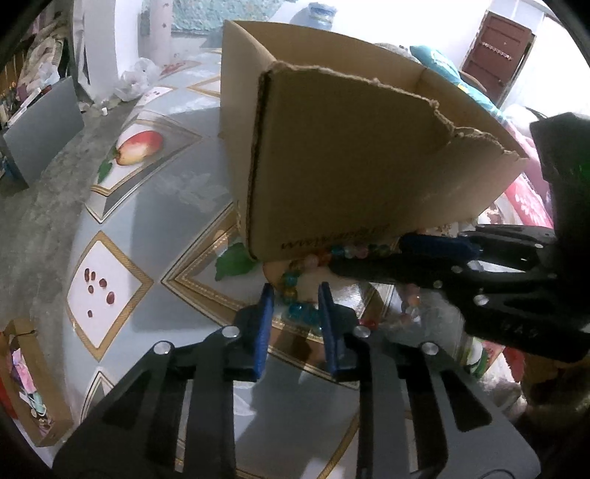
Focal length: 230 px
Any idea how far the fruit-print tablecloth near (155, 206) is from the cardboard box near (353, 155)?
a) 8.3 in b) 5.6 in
b
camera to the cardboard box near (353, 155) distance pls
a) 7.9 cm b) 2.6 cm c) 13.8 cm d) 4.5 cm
a
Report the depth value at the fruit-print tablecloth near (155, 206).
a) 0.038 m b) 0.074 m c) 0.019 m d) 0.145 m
d
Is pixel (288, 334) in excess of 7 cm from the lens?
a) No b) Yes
b
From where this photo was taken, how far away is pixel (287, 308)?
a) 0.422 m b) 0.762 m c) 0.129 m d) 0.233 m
c
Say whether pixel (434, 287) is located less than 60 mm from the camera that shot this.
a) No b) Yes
a
